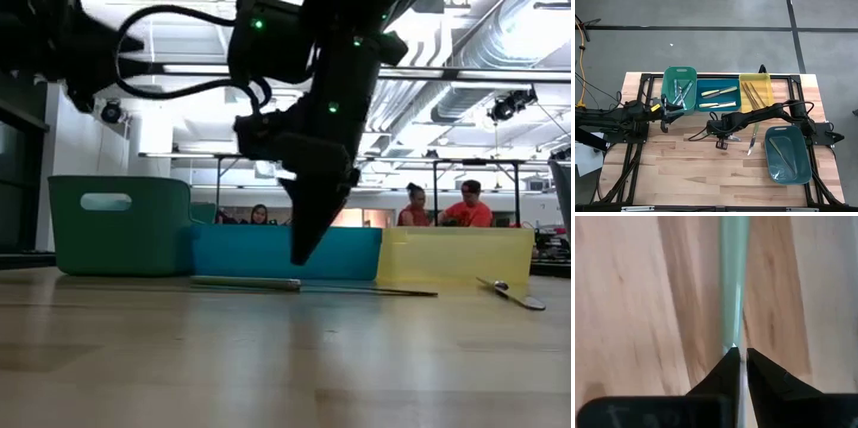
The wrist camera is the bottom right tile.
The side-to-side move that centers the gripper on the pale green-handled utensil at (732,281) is 0.7 cm left.
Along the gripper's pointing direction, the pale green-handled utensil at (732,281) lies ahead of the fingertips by 3.3 cm.
